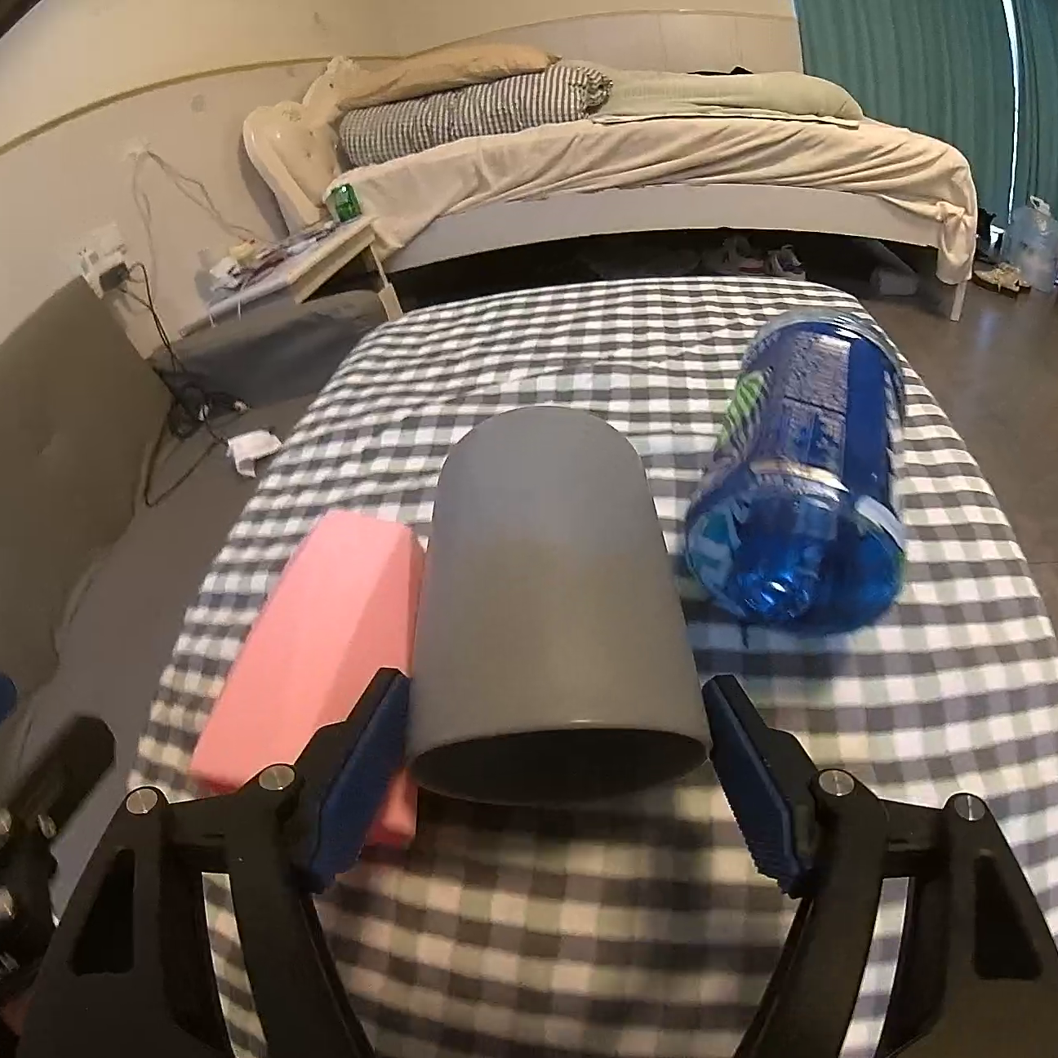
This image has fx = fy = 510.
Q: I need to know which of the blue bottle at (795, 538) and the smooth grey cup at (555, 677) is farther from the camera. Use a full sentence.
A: From the camera's viewpoint, the farther of the blue bottle at (795, 538) and the smooth grey cup at (555, 677) is the blue bottle.
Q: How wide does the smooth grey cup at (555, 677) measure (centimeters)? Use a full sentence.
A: The true width of the smooth grey cup at (555, 677) is 6.1 centimeters.
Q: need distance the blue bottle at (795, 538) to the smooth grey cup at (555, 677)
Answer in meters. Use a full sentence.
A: The real-world distance between the blue bottle at (795, 538) and the smooth grey cup at (555, 677) is approximately 0.073 meters.
